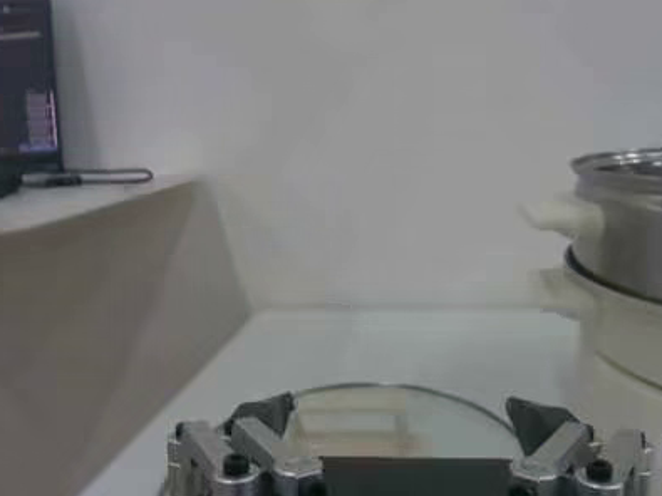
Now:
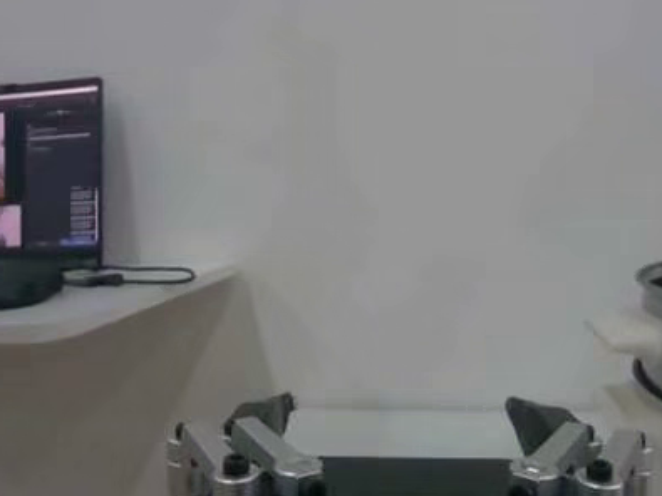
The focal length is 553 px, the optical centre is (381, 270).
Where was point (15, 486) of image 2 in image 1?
[1, 389]
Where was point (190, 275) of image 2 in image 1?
[148, 175]
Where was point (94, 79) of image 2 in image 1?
out of view
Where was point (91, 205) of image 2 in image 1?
[47, 109]
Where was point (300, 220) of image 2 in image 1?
[261, 123]
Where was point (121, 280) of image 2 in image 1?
[79, 181]
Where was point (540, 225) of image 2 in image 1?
[499, 125]
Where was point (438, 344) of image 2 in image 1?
[399, 245]
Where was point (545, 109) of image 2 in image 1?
[506, 4]
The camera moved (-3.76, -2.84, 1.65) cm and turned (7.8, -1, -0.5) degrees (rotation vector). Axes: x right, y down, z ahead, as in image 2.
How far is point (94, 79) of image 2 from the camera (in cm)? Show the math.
Match in image 1: out of view, so can't triangulate
Depth ≈ 73.5 cm
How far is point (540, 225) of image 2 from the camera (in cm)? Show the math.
Match in image 1: (499, 125)
Lens distortion: small
Without the rotation = (499, 125) rotated by (-7.8, 1, 0.5) degrees = (507, 204)
Parallax in x = 507 - 540 = -33 px
Pixels from centre = 507 - 381 = 126 px
Depth = (focal length · move right - pixels from centre · move ahead) / parallax = (553 · (-3.76) - 126 · 1.65) / (-33) = (-2079.28 - 207.9) / (-33) = -2287.18 / (-33) = 69.3 cm
